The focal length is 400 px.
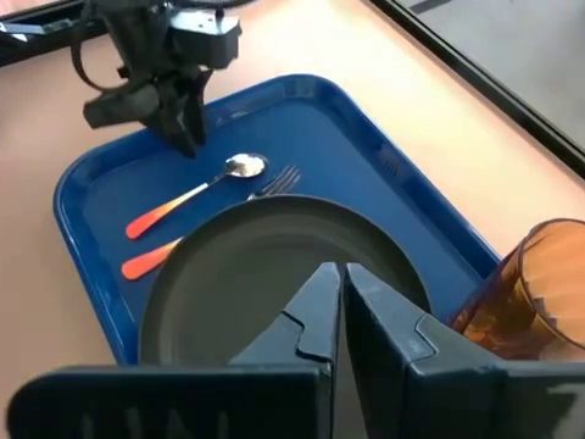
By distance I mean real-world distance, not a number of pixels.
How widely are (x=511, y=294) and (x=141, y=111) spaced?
0.311m

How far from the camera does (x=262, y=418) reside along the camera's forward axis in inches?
1.42

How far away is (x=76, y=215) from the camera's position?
0.420 meters

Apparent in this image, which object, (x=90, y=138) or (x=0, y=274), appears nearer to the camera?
(x=0, y=274)

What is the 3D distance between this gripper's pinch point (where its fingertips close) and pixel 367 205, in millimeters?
351

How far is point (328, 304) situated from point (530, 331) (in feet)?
0.711

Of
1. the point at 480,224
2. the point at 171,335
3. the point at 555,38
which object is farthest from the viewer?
the point at 555,38

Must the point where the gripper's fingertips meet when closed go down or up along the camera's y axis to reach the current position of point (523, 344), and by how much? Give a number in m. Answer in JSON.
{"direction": "down", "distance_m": 0.062}

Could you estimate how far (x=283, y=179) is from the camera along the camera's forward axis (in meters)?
0.464

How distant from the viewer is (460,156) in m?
0.495

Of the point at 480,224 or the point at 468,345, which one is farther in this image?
the point at 480,224

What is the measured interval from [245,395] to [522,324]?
0.259 meters

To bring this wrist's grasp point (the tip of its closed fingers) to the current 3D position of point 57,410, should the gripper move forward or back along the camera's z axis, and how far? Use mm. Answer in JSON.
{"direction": "back", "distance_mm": 72}

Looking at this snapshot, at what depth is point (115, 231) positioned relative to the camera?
425mm

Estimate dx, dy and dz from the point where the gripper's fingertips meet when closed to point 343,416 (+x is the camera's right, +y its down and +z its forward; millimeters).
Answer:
(25, 139, 206)

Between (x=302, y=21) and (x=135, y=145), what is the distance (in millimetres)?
341

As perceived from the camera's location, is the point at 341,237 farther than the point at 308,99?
No

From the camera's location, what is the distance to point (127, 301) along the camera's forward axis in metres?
0.387

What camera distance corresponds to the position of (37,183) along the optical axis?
45.3 cm

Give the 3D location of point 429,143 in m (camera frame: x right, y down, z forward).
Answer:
(0.178, -0.099, 0.504)

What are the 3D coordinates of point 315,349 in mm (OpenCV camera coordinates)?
(4, 20, 62)

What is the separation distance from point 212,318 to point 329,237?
13.8 centimetres

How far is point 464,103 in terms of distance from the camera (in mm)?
545

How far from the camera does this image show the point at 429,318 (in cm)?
7.3

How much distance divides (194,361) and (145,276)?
103mm

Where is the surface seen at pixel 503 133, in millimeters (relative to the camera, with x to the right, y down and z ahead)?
(285, -116, 518)

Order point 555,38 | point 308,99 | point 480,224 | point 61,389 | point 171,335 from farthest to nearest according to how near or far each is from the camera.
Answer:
point 555,38
point 308,99
point 480,224
point 171,335
point 61,389
